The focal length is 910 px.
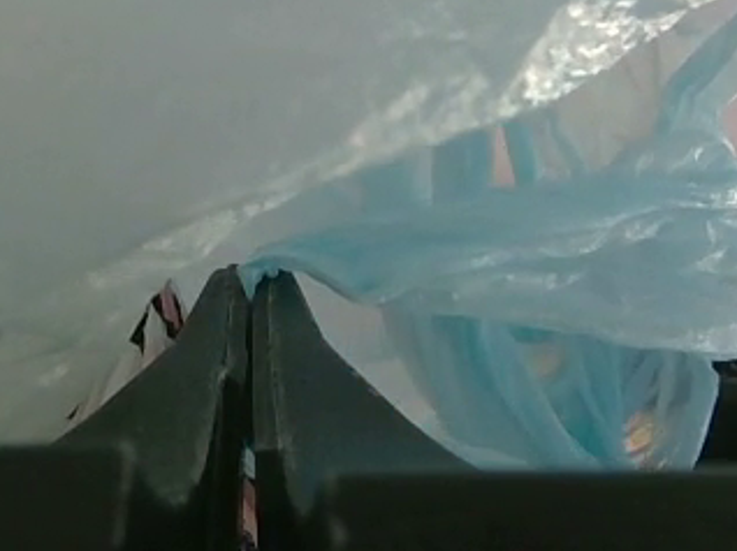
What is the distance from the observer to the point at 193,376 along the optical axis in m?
0.097

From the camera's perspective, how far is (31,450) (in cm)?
3.4

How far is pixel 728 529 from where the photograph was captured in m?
0.035

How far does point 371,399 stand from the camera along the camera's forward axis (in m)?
0.094

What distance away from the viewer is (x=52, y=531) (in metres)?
0.032

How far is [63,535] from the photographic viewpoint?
0.107ft

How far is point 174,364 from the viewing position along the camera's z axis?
0.101 m

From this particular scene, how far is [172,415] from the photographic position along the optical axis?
0.283ft

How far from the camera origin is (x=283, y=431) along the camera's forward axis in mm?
84

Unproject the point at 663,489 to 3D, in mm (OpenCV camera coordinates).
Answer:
(11, 8, 36)

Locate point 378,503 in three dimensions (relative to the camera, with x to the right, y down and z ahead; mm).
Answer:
(0, 9, 36)
